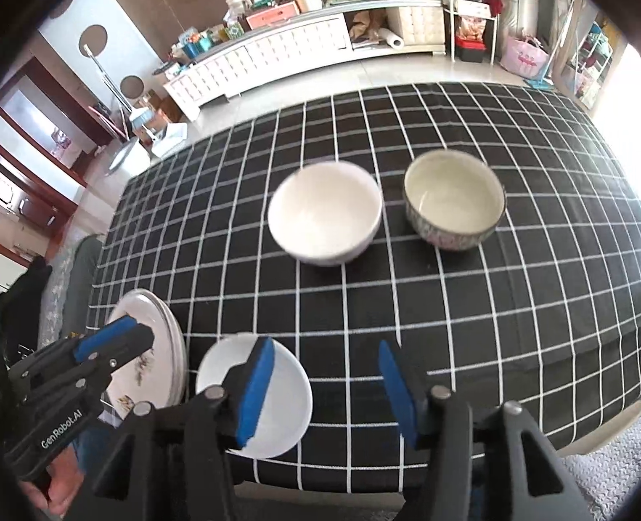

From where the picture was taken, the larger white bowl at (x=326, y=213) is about 11 inches away.
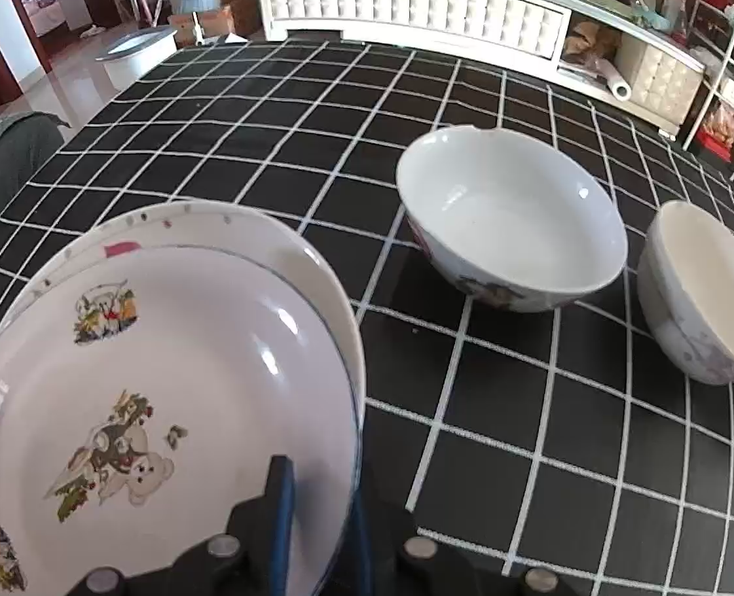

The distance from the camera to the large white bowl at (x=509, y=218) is 8 inches.
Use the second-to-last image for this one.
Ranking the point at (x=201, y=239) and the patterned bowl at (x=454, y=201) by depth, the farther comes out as the point at (x=201, y=239).
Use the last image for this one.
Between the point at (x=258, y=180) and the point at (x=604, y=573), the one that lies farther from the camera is the point at (x=258, y=180).
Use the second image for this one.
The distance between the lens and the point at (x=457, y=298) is 8 inches.
